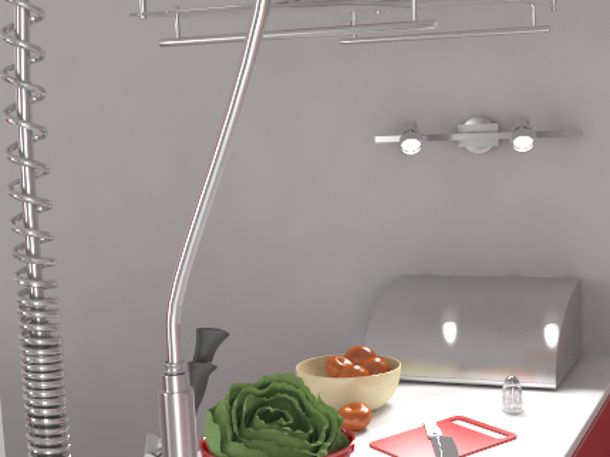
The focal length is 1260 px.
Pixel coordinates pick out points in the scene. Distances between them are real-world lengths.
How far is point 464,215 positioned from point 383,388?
0.62 metres

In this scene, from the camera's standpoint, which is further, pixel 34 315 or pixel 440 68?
pixel 440 68

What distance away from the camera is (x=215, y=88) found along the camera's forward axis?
9.94 ft

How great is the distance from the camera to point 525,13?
2739 mm

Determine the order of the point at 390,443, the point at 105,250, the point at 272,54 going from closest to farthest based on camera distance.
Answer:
the point at 390,443 → the point at 272,54 → the point at 105,250

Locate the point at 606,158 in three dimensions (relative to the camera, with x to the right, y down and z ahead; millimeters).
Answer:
(635, -148, 2718)

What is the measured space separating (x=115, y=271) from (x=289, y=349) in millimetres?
505

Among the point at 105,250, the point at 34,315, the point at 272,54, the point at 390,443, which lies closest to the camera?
the point at 34,315

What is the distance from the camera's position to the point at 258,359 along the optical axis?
309cm

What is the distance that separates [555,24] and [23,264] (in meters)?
1.50

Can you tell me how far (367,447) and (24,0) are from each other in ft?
4.59

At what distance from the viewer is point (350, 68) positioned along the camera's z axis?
9.51 ft

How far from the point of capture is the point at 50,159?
3230 millimetres

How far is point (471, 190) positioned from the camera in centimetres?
283

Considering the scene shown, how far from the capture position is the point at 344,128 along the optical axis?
2924 mm

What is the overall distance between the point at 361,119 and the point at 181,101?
46 cm

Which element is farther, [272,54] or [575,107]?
[272,54]

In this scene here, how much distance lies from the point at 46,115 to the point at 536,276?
1304 millimetres

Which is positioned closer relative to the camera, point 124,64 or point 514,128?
point 514,128

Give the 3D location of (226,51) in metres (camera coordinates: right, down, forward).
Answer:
(-0.19, -0.42, 3.01)

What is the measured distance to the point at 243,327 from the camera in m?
3.09

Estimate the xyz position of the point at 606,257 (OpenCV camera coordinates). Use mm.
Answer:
(643, 63, 2745)

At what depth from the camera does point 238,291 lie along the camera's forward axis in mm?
3082
